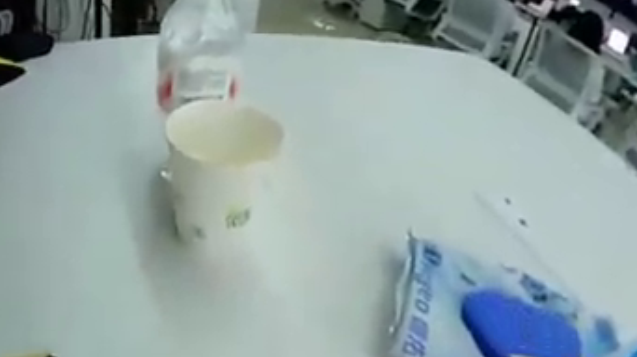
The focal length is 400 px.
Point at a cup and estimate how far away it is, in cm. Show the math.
Location: (226, 144)
Opposite edges: (225, 101), (225, 237)
Size in pixels = 237 − 101 = 136 px
Physical size ≈ 9.0 cm
Depth = focal length × physical size ÷ size in pixels = 400 × 9.0 ÷ 136 = 26.5 cm
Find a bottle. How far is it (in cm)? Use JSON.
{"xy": [202, 38], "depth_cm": 23.5}
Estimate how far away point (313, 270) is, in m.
0.269
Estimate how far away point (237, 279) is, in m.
0.252
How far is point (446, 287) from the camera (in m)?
0.256
